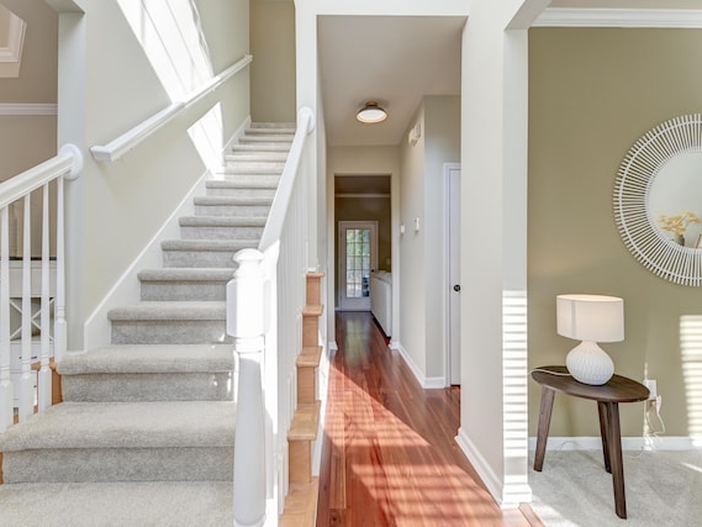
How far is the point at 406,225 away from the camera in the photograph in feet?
14.4

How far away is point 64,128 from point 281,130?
275 cm

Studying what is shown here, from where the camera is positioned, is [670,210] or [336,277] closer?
[670,210]

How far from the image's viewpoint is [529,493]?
1.81m

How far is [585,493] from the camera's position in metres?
1.90

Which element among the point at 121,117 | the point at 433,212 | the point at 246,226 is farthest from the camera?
the point at 433,212

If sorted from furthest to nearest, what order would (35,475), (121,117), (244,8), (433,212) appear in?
(244,8) > (433,212) > (121,117) > (35,475)

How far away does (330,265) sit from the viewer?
4.63m

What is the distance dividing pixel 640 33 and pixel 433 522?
2969 millimetres

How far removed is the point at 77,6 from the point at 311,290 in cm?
164

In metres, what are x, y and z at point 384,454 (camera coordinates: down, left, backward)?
(1.14, -0.20, -2.26)

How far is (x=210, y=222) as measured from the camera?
264 centimetres

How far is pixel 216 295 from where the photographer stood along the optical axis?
2165 millimetres

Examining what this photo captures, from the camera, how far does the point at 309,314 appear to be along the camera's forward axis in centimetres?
183

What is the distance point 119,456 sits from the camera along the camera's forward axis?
1.39 m

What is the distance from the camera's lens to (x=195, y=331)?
6.20 ft

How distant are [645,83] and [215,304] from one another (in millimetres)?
2858

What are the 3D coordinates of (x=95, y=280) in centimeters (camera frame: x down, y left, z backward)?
(8, 122, -182)

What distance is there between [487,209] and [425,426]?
159 centimetres

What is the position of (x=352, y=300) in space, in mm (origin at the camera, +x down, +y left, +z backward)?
(841, -30, -8609)

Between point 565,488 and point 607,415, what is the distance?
0.45 metres

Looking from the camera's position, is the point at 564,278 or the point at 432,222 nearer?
the point at 564,278

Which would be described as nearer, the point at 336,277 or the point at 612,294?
the point at 612,294
